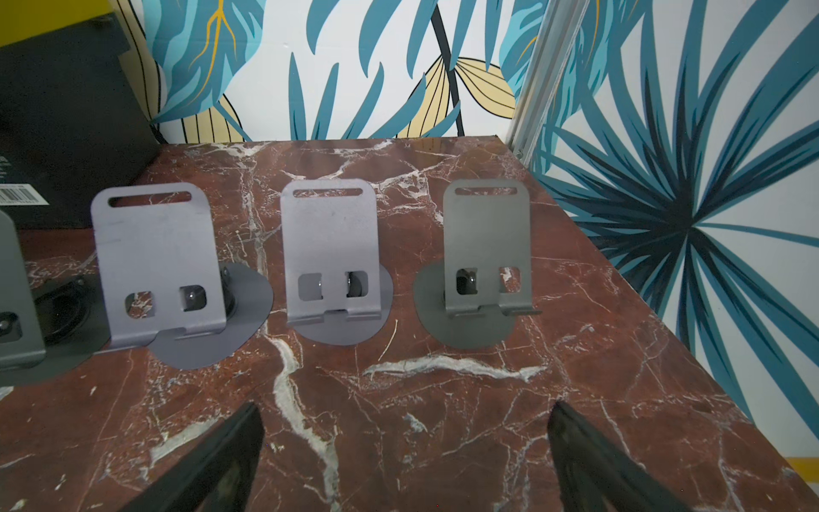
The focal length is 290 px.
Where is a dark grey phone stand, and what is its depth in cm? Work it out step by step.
Position in the image: (211, 303)
Opposite edges: (173, 183), (196, 367)
Size in the image = √((196 - 173)² + (367 - 183)²) = 185 px
Actual size ≈ 11.3 cm
Depth = focal length × actual size / size in the image = 290 × 11.3 / 185 = 17.7 cm
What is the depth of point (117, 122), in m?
0.289
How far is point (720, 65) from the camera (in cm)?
23.3
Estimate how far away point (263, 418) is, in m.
0.175
